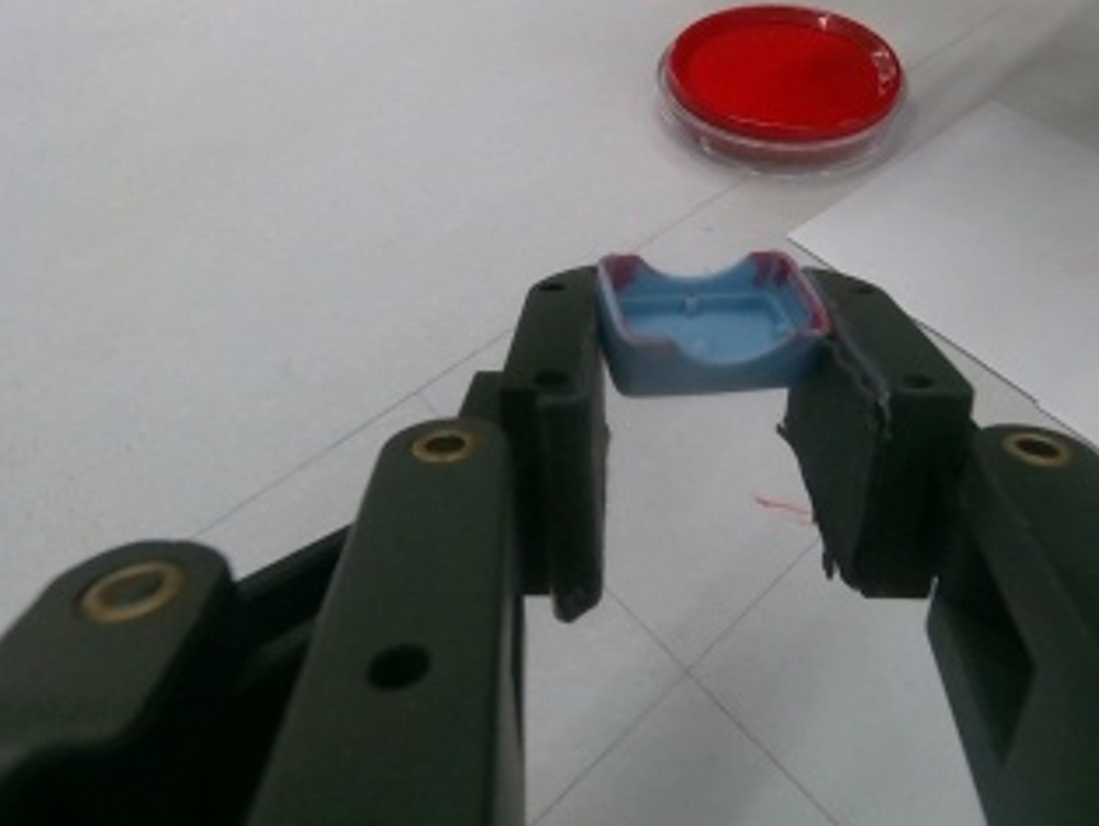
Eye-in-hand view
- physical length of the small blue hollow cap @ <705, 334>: 1.2 in
